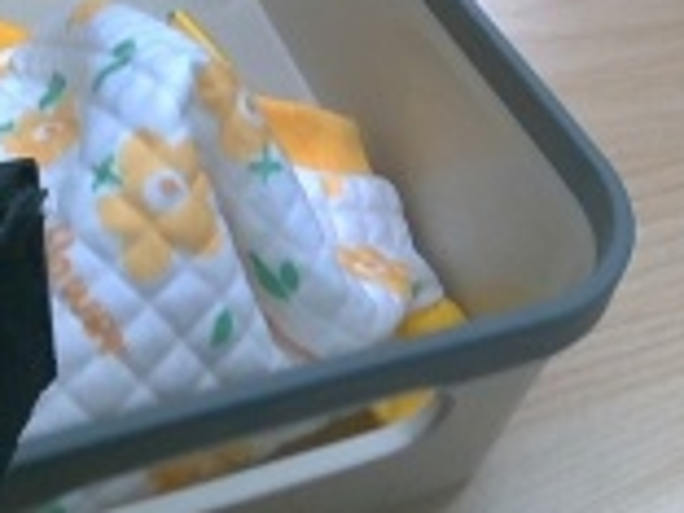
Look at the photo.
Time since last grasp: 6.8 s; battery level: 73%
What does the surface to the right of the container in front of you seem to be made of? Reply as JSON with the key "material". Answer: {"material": "wood"}
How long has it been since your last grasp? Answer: 6.8 seconds
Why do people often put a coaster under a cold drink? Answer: It keeps moisture from the glass from marking the table.
Relative to the camera, is point <129, 335> nearer than the grey plastic bin at <462, 107>? Answer: yes
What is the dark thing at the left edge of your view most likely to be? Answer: It's most likely part of my own gripper.
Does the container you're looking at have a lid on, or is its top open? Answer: Open at the top
From the grey plastic bin at <462, 107>, how far is point <361, 502> in millimetres? Just the number. Answer: 107
